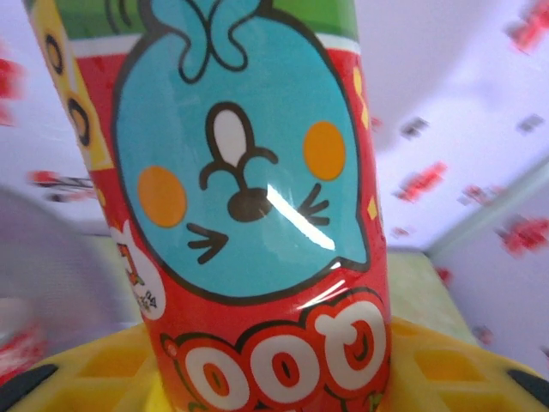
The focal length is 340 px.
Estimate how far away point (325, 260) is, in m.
0.059
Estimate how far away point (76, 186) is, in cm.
47.1
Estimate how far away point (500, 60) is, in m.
0.505
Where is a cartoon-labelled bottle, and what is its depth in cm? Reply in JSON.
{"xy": [238, 203], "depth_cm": 5.5}
